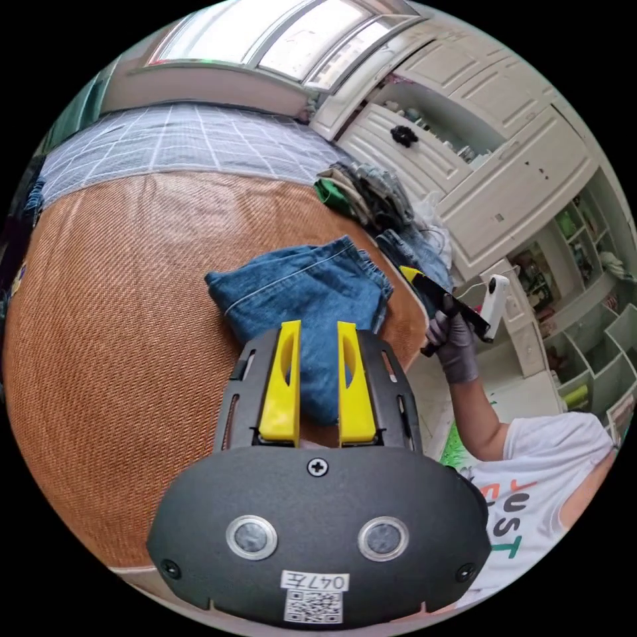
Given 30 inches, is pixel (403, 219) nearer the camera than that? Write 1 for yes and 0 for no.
0

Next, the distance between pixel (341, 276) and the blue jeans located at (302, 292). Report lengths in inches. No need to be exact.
Around 9 inches.

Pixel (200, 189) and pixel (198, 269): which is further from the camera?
Pixel (200, 189) lies farther out.

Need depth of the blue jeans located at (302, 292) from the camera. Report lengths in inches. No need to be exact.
Roughly 24 inches from the viewpoint.

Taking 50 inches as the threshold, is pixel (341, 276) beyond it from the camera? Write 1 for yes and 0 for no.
0

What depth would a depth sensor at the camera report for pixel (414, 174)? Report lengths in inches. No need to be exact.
Close to 79 inches.

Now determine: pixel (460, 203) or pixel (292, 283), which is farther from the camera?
Probably pixel (460, 203).

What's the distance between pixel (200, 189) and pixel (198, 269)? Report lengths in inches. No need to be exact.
About 20 inches apart.

